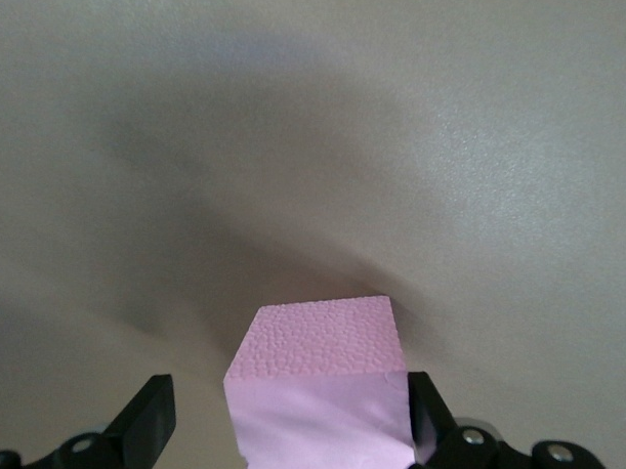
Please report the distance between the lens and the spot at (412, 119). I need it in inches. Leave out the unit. 6.2
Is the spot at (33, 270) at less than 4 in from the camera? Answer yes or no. no
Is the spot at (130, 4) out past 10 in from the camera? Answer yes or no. no
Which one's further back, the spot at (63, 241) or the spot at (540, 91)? spot at (63, 241)
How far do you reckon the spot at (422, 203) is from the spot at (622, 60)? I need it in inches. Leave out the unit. 3.5
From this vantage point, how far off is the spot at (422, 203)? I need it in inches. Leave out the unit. 6.5
